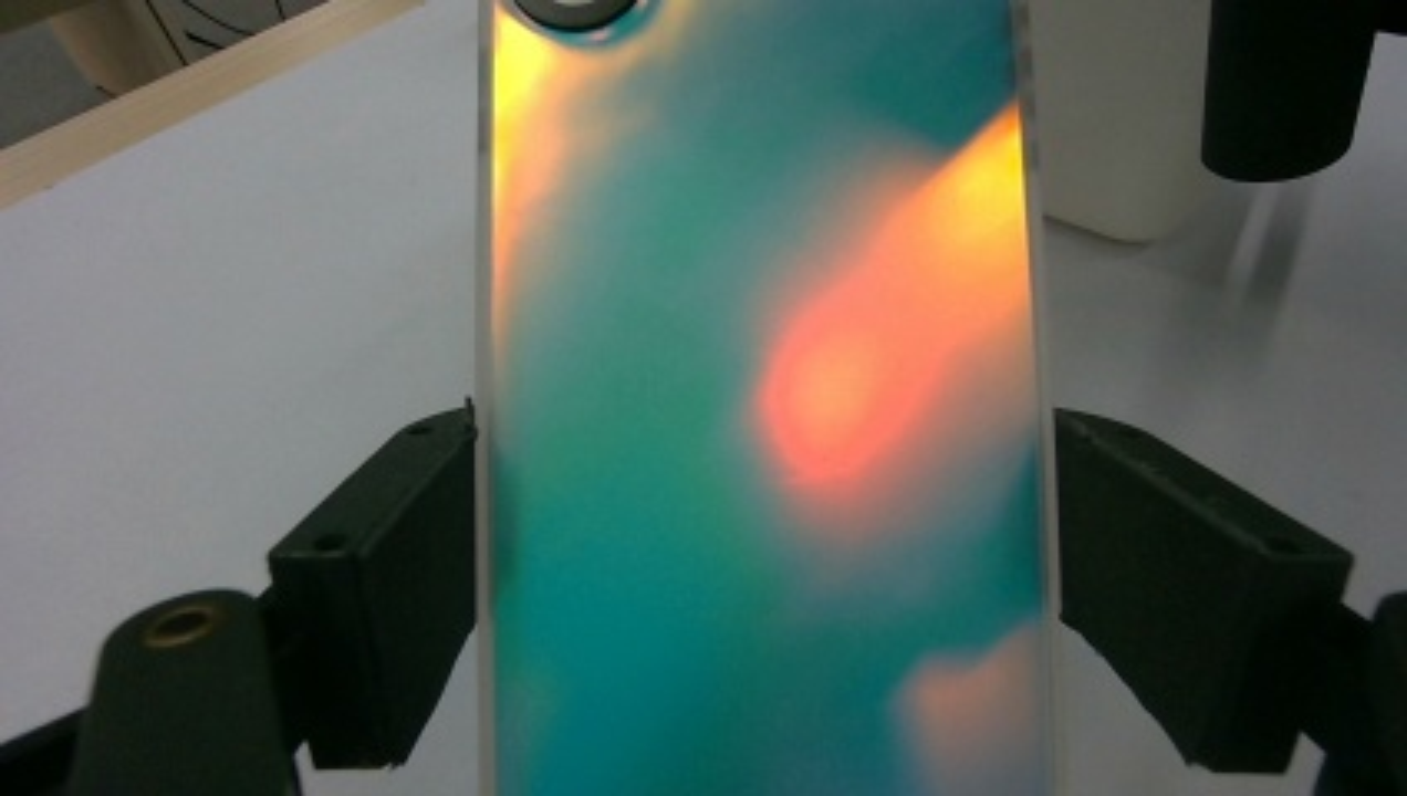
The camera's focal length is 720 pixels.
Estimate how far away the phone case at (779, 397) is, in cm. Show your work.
True size: about 6.5 cm
Edge pixels: (489, 400), (1037, 395)
Apparent size = sqrt((1037 - 489)^2 + (400 - 395)^2) = 548 px
Depth = focal length * true size / apparent size = 720 * 6.5 / 548 = 8.5 cm
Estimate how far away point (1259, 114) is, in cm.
16.5
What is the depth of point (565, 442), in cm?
8.5
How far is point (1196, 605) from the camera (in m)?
0.067
